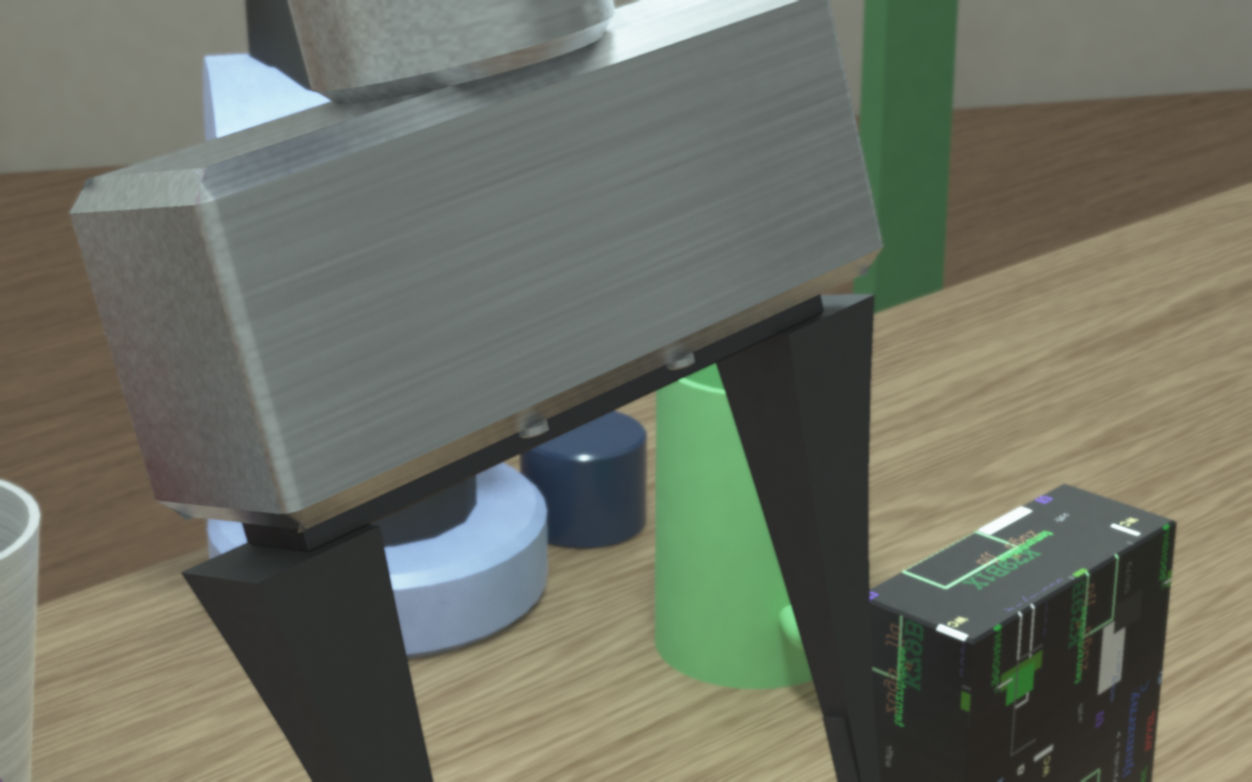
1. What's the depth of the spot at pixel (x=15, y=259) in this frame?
Around 346.7cm.
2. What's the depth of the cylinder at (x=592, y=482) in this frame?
Around 96.6cm.
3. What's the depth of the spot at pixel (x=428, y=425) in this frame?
Around 37.2cm.
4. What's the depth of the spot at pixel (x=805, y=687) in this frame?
Around 87.5cm.
